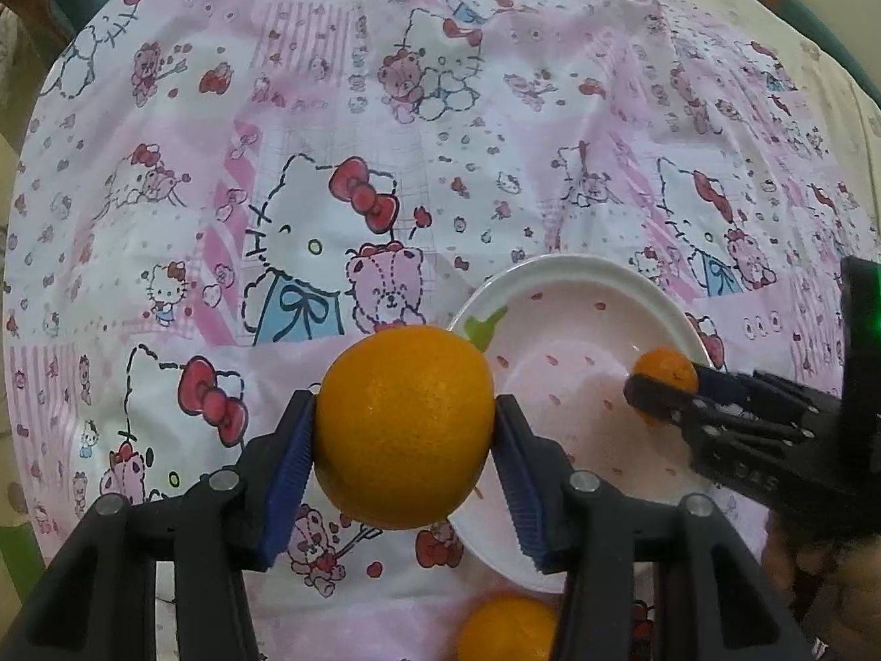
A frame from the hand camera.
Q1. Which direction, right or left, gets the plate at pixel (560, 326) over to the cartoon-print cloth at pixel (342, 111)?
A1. left

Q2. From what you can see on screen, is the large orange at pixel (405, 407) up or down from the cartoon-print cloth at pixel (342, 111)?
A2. down

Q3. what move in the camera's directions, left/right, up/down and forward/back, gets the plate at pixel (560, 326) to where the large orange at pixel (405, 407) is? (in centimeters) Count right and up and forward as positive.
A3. (-9.8, -1.0, -14.3)

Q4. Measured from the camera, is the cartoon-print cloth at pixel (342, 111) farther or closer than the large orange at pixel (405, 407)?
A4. farther

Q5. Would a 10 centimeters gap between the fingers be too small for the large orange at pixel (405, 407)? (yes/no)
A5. no

